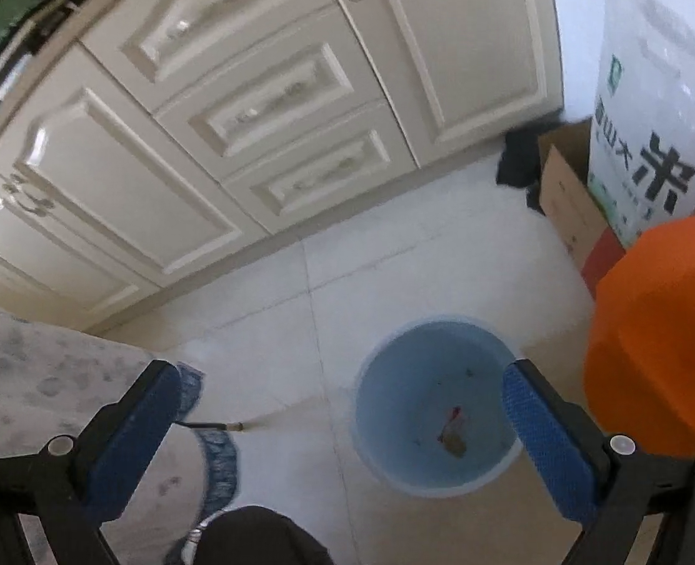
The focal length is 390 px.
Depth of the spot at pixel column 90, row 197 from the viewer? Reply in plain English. Judging by eye, the spot at pixel column 90, row 197 is 717 millimeters from the camera.
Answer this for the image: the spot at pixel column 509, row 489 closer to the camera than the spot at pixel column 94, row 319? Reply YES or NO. YES
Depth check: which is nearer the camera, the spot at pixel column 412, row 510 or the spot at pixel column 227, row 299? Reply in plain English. Checking the spot at pixel column 412, row 510 against the spot at pixel column 227, row 299, the one with less depth is the spot at pixel column 412, row 510.
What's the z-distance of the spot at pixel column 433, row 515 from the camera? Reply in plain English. Along the camera's viewing axis, the spot at pixel column 433, row 515 is 618 millimeters out.
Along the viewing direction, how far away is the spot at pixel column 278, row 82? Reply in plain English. From the lens, the spot at pixel column 278, row 82 is about 615 millimeters away.
